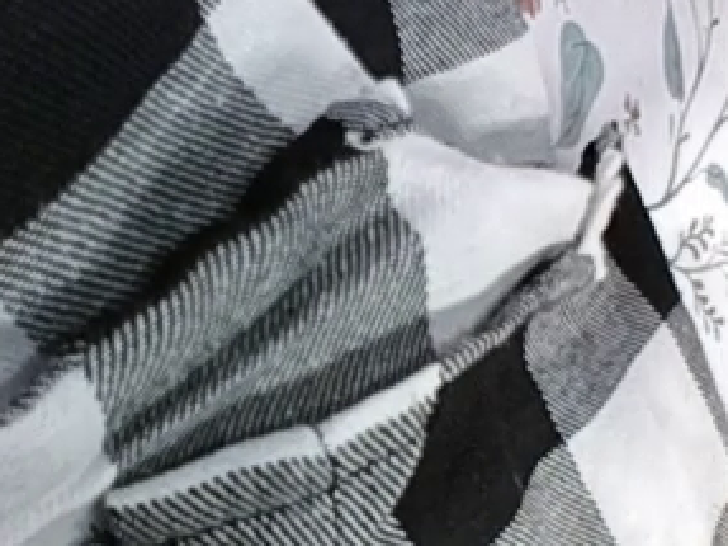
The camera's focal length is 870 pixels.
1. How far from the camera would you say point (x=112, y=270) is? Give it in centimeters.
In camera coordinates, point (x=112, y=270) has a depth of 7.8 centimetres.
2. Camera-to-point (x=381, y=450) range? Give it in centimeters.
Looking through the camera, point (x=381, y=450) is about 9.3 centimetres away.
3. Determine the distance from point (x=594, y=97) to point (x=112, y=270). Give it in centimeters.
A string stretched from point (x=594, y=97) to point (x=112, y=270) would measure 14.4 centimetres.
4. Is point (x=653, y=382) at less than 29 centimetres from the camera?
Yes
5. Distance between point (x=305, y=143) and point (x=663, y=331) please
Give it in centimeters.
A string stretched from point (x=305, y=143) to point (x=663, y=331) would measure 9.2 centimetres.
